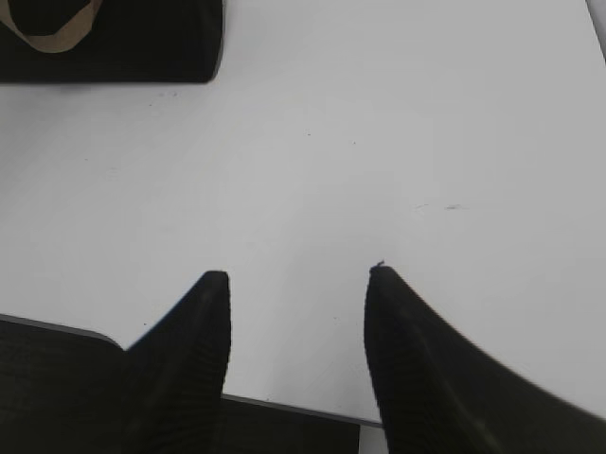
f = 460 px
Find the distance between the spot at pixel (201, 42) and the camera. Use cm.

The camera is separated from the spot at pixel (201, 42) by 42.4 centimetres.

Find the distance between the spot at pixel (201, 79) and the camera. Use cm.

The camera is separated from the spot at pixel (201, 79) by 45.0 centimetres.

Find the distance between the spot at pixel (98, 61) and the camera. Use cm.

The camera is separated from the spot at pixel (98, 61) by 42.7 centimetres.

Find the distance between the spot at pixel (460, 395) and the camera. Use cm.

The camera is separated from the spot at pixel (460, 395) by 6.7 centimetres.

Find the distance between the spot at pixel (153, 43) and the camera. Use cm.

The camera is separated from the spot at pixel (153, 43) by 41.9 centimetres.

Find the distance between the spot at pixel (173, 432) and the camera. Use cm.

The camera is separated from the spot at pixel (173, 432) by 6.8 centimetres.

